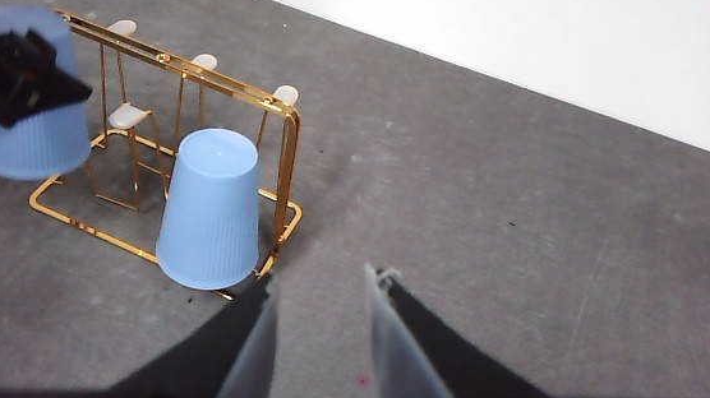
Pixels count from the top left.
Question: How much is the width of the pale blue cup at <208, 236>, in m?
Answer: 0.066 meters

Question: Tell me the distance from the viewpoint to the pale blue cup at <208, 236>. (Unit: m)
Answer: 0.411 meters

